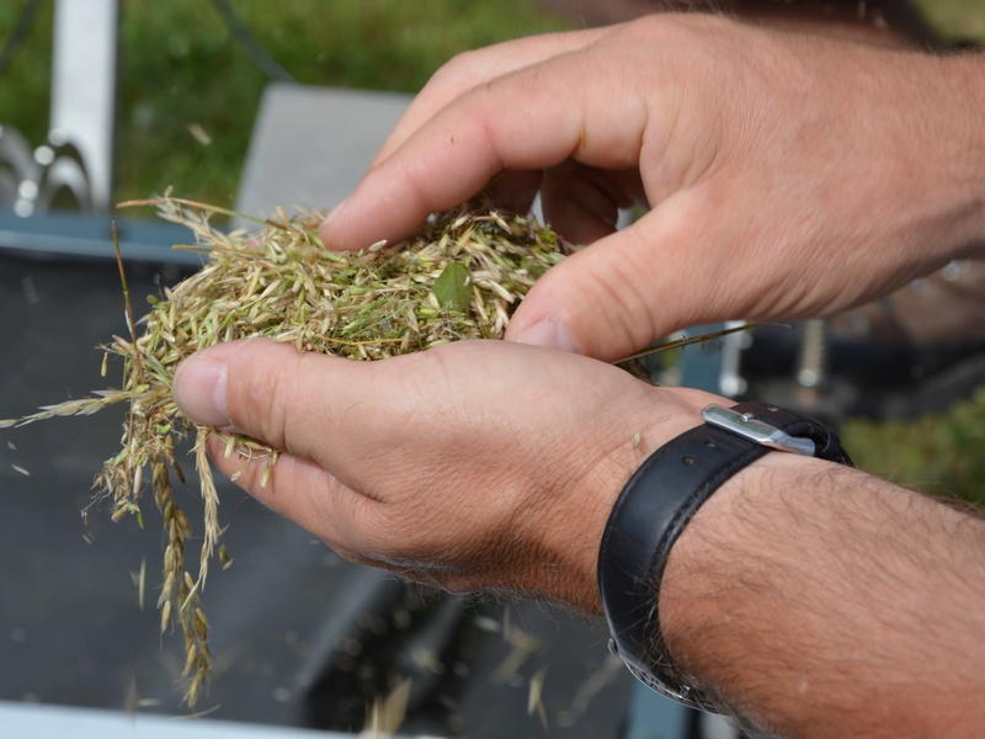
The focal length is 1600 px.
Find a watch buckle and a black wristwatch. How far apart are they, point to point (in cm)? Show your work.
Watch buckle: pixel (756, 430), depth ≈ 34.1 cm
Black wristwatch: pixel (672, 511), depth ≈ 32.4 cm
Gap across the image ≈ 2.5 cm
Depth gap = 34.1 − 32.4 = 1.7 cm
Total distance = √(gap across the image² + depth gap²) = √(2.5² + 1.7²) = 3.0 cm
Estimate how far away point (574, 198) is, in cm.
42.7
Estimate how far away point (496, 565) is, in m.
0.36
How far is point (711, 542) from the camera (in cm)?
32.3
